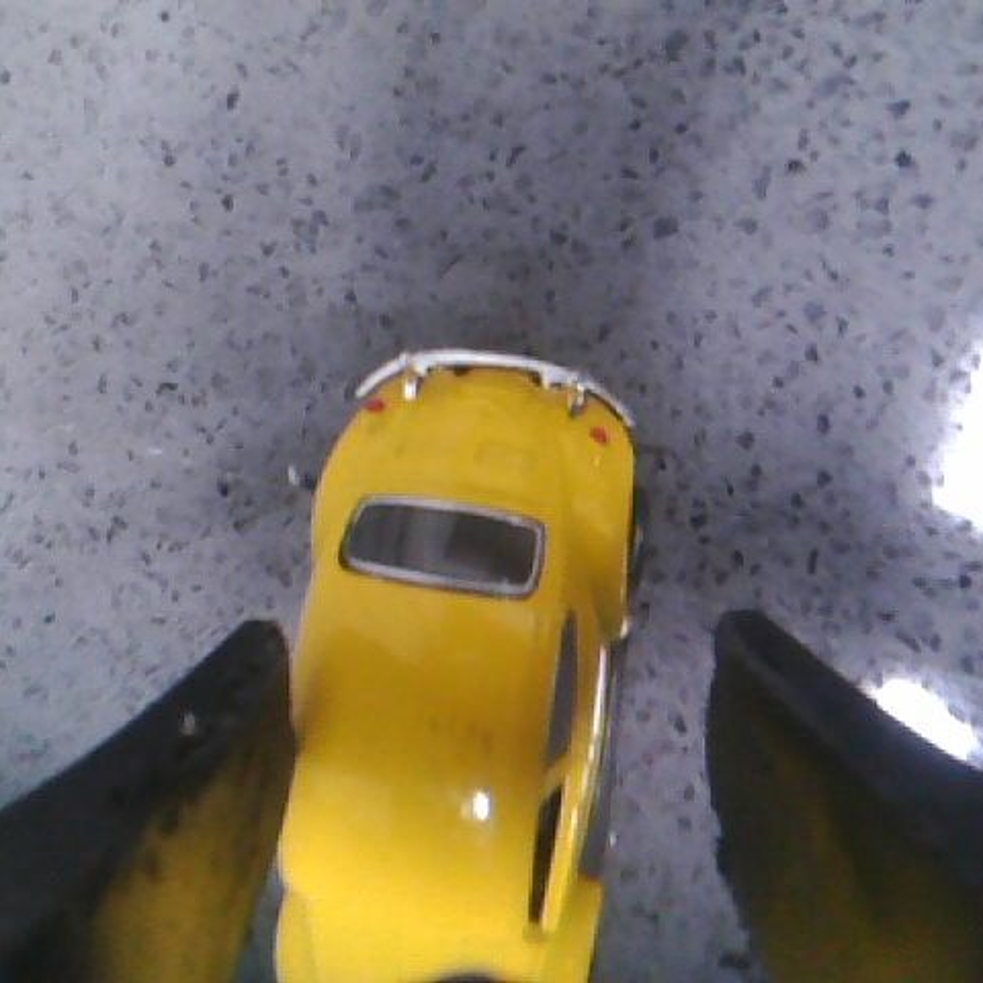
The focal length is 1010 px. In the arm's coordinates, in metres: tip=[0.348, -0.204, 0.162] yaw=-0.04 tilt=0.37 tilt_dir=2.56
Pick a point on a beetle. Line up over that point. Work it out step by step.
Beetle: pixel (459, 699)
Where the gripper would land: (494, 726)
Gap right in the picture ≈ -0.004 m
Gap up in the picture ≈ 0.003 m
Picture right, in the arm's axes = (cos(yaw), sin(yaw)) = (cos(-0.04), sin(-0.04)) = (0.999, -0.040)
Picture up, in the arm's axes = (-sin(yaw), cos(yaw)) = (0.040, 0.999)
Move = gap right * picture right + gap up * picture up = -0.004 * (0.999, -0.040) + 0.003 * (0.040, 0.999) = (-0.004, 0.003) m
Target = tip + move = (0.348, -0.204) + (-0.004, 0.003) = (0.344, -0.201) m
Length of the move = sqrt((-0.004)^2 + 0.003^2) = 0.005 m
Lined up before the move (within 0.02 m)? 0.005 < 0.02, so yes
